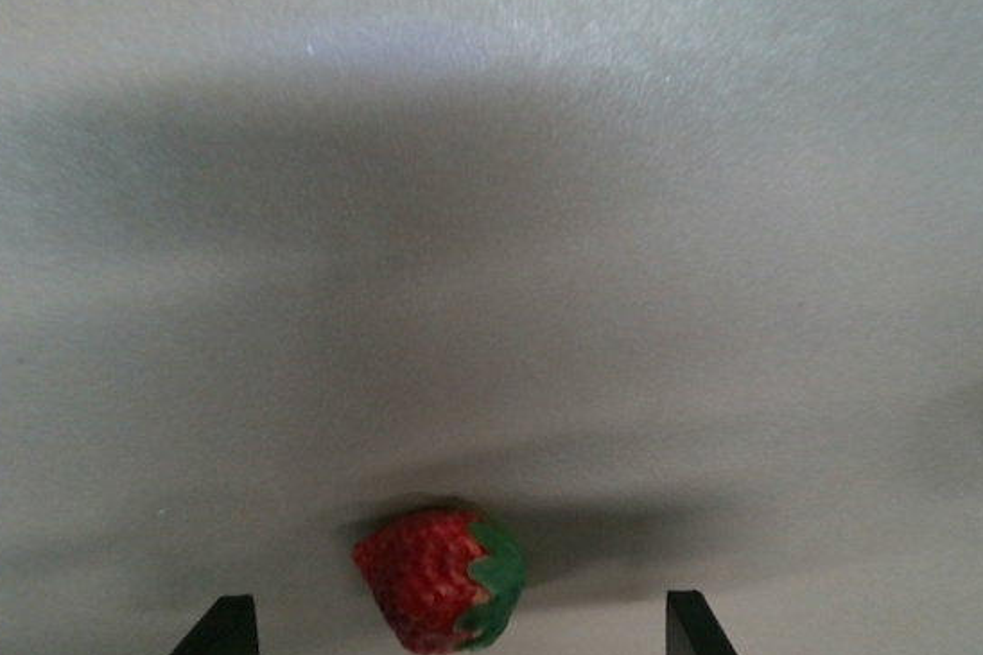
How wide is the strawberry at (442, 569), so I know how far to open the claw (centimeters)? 3.4 centimeters
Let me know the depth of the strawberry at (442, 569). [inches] Looks like 6.0 inches.
